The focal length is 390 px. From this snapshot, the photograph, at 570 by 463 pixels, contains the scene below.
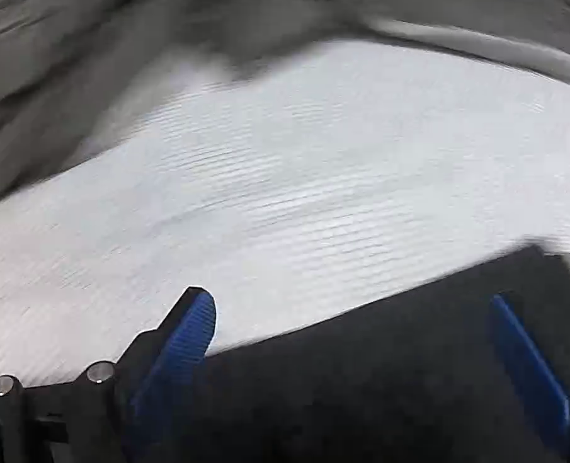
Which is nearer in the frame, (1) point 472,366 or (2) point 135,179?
(1) point 472,366

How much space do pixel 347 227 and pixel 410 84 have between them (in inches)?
9.42

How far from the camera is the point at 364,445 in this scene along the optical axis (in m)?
0.21

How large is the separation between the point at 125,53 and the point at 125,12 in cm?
7.2

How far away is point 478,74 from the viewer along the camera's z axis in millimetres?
455

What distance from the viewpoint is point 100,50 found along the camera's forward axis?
42.9cm

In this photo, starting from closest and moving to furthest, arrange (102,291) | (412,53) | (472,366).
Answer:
1. (472,366)
2. (102,291)
3. (412,53)

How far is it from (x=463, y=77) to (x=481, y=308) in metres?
0.34

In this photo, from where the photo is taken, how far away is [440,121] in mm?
405

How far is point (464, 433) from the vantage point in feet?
0.67

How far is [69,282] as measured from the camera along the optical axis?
324mm

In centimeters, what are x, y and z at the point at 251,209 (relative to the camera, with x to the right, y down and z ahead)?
(-3.1, -2.0, 35.5)

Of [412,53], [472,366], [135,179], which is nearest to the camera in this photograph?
[472,366]

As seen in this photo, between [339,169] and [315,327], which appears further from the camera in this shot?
[339,169]

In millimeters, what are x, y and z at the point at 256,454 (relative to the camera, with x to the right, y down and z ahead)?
(-23, 138, 212)

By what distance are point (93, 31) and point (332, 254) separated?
1.396ft

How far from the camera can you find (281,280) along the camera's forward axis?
31.0 cm

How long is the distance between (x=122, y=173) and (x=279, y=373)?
11.00 inches

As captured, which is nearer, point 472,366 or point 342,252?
point 472,366

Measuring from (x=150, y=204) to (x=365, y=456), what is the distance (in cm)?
29.2

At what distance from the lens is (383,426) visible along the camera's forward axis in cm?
21.5

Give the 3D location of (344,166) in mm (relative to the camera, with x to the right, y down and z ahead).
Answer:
(58, -64, 377)

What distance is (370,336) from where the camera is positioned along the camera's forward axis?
255 mm
